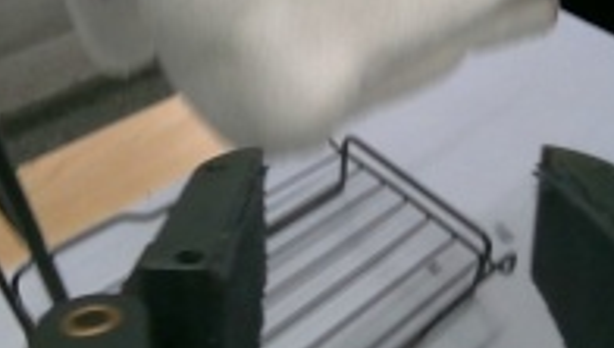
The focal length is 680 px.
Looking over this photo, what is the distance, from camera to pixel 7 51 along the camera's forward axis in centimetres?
160.0

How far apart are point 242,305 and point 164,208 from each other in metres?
0.341

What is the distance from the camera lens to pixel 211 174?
0.098 metres

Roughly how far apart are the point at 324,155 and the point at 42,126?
43.83 inches

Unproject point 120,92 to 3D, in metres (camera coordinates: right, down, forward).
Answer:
(-0.408, -0.179, 1.505)

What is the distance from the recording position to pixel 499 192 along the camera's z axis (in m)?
0.433

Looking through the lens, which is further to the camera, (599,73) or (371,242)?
(599,73)

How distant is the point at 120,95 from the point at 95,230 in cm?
115.1

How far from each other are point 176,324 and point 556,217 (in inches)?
2.05

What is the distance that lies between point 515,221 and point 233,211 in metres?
0.358

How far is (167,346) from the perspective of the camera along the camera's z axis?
2.96 inches

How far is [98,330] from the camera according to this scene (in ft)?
0.225

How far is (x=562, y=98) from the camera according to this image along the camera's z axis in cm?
50.4

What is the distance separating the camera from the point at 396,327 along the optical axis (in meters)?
0.358

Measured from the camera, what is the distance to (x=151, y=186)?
458 mm

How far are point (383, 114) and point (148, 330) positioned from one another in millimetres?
429

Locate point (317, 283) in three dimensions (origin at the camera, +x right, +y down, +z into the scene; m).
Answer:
(0.006, 0.060, 0.377)

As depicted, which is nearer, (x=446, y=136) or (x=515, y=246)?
(x=515, y=246)

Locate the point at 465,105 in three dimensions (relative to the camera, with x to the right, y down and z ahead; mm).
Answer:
(117, -51, 497)

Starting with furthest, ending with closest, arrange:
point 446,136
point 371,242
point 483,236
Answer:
point 446,136, point 371,242, point 483,236

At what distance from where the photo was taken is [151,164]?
47.4 centimetres

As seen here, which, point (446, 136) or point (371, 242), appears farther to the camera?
point (446, 136)

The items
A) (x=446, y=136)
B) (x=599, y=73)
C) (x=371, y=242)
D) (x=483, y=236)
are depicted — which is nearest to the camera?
(x=483, y=236)
